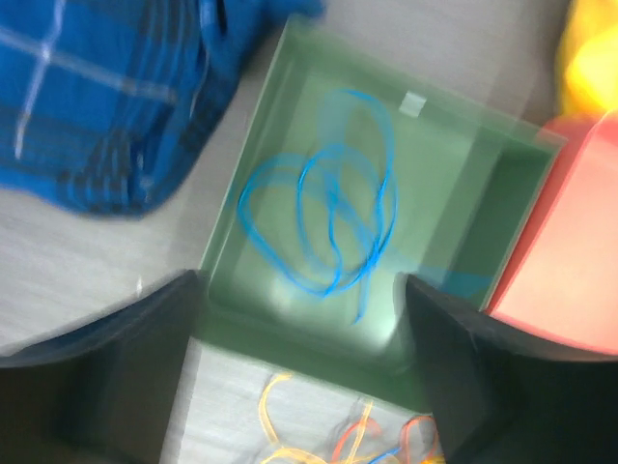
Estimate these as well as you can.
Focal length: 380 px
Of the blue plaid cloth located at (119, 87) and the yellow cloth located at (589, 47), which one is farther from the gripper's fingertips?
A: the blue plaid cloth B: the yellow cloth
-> B
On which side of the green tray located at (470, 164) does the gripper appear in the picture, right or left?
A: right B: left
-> B
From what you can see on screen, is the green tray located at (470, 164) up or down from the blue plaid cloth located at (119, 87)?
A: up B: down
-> B
